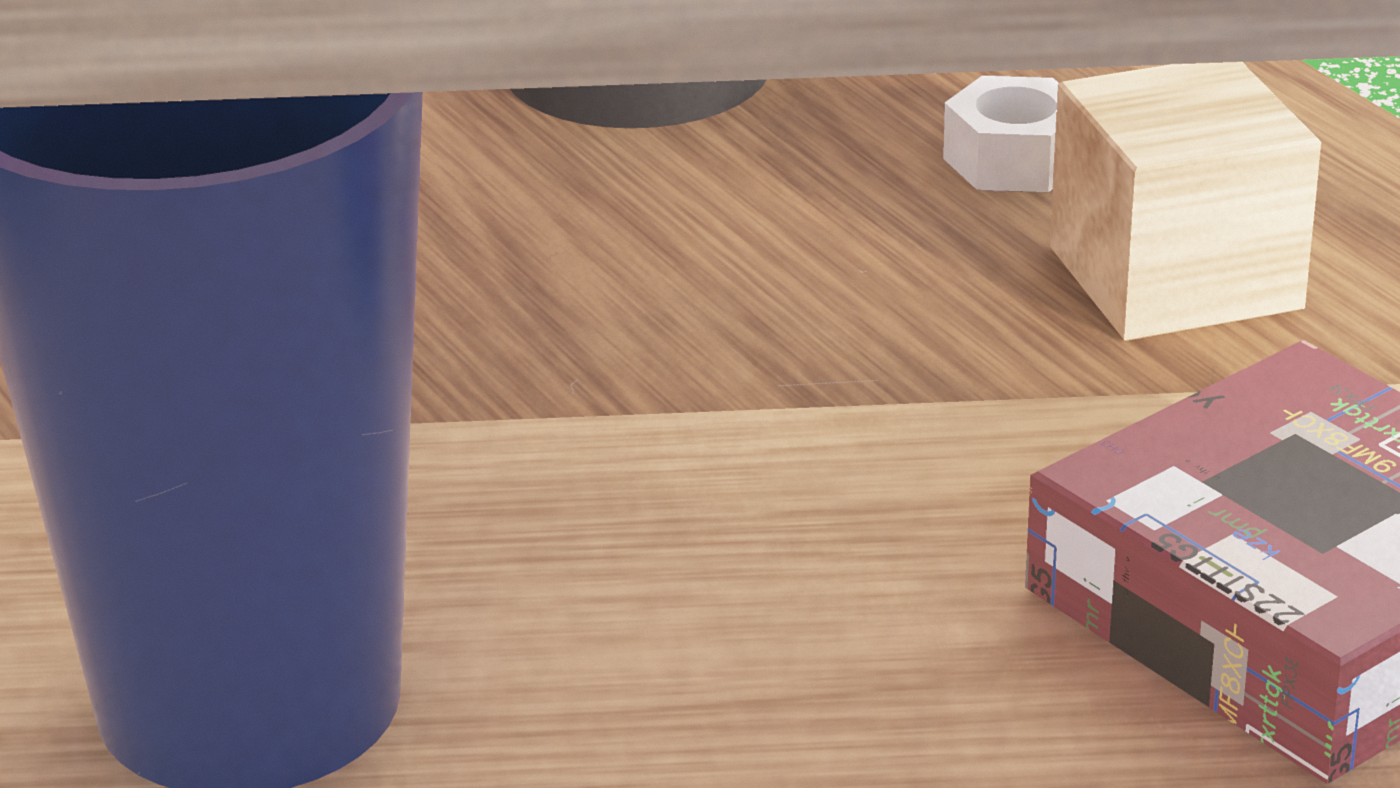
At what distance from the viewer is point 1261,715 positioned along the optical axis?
1.657 feet

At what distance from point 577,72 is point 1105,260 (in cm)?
38.7

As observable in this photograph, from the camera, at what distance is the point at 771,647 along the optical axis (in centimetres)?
53.0

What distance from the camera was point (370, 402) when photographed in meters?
0.47

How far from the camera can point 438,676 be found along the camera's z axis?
1.723 feet

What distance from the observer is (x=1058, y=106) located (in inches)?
25.52

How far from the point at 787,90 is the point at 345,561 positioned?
26.9cm

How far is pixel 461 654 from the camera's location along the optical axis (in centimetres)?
53.0

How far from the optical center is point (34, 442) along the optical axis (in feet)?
1.55

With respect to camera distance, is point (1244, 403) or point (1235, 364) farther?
point (1235, 364)

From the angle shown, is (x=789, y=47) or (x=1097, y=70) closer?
(x=789, y=47)

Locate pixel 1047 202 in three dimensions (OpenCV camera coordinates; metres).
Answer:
(0.072, -0.039, 0.683)

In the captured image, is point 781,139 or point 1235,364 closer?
point 1235,364

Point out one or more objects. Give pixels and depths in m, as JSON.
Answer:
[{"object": "cube", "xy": [1182, 196], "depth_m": 0.622}, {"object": "nut", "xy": [1003, 133], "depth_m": 0.680}]

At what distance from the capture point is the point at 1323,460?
531mm

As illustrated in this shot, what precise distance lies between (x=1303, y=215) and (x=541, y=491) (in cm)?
16.4

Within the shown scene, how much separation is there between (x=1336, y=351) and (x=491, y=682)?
0.644ft

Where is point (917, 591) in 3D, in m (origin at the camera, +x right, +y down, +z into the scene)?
(0.036, 0.032, 0.543)
